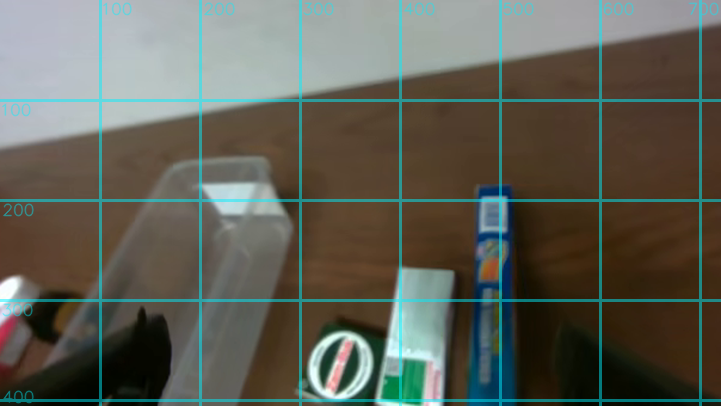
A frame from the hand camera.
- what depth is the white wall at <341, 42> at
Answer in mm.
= 556
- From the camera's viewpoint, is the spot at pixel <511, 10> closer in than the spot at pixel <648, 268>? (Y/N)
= N.
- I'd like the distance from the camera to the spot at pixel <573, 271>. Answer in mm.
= 347
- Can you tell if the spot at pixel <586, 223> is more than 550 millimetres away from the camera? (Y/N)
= N.
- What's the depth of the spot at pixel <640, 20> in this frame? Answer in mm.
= 502
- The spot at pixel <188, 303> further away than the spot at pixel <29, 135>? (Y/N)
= N.
